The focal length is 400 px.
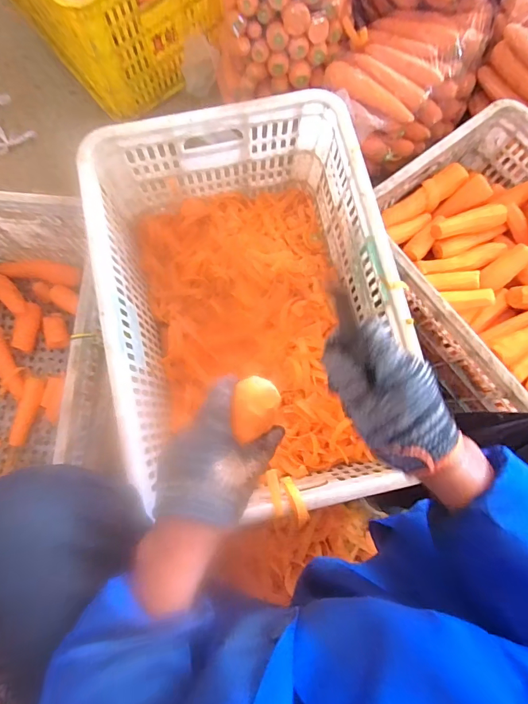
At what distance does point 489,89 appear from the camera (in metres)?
0.84

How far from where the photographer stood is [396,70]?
79.2 cm

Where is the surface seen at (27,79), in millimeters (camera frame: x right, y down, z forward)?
(-599, -690, 995)

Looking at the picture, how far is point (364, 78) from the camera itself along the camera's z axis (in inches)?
31.65

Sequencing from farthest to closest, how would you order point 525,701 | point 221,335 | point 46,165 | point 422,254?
point 46,165 > point 221,335 > point 422,254 > point 525,701

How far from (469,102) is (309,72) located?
36.0 centimetres

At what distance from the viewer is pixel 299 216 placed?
0.85 m

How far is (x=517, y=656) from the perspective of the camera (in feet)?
0.81

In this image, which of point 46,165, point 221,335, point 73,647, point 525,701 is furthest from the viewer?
point 46,165

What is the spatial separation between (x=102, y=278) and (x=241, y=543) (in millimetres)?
538

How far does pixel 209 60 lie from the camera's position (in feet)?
2.99

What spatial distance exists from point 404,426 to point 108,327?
0.42 m

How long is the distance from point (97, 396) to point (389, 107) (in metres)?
0.79

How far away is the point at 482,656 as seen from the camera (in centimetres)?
23.9

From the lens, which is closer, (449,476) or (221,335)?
(449,476)

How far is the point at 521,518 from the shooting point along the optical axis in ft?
1.02

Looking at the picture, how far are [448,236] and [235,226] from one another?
0.41 meters

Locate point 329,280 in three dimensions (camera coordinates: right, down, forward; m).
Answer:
(0.128, -0.139, 0.785)

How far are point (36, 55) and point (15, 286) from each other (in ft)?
2.16

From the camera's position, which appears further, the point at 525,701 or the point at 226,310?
the point at 226,310

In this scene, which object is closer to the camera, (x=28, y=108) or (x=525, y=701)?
(x=525, y=701)

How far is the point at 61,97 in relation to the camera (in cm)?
97.9

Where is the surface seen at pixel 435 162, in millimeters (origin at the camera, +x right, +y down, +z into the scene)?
(316, -348, 740)
